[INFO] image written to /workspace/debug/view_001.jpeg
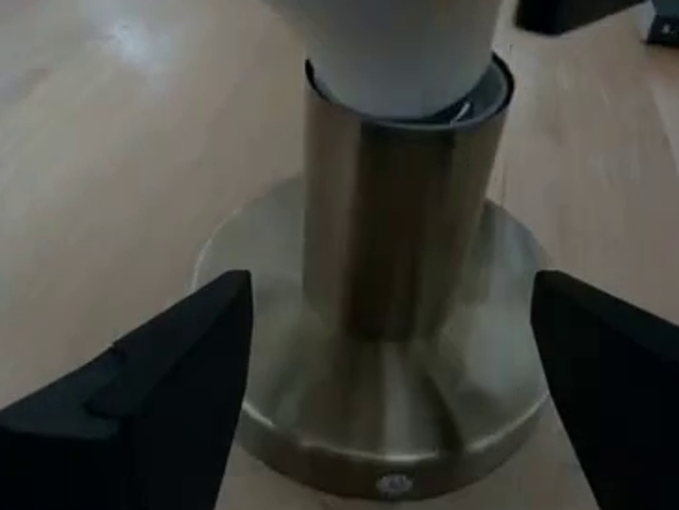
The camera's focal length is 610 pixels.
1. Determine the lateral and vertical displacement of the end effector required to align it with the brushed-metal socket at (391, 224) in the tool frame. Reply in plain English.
Needs 0.0 inches right and 0.3 inches up to point at the brushed-metal socket at (391, 224).
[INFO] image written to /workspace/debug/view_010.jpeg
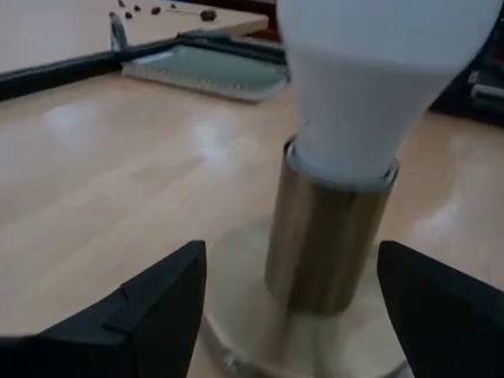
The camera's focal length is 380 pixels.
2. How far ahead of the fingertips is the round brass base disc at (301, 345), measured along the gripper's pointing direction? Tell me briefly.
0.7 inches forward.
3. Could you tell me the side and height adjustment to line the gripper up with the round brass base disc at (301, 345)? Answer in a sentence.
It needs 0.3 inches right and 1.9 inches down.
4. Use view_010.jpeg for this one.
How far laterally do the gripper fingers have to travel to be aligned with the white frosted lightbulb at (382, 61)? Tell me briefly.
Maybe 0.8 inches right.
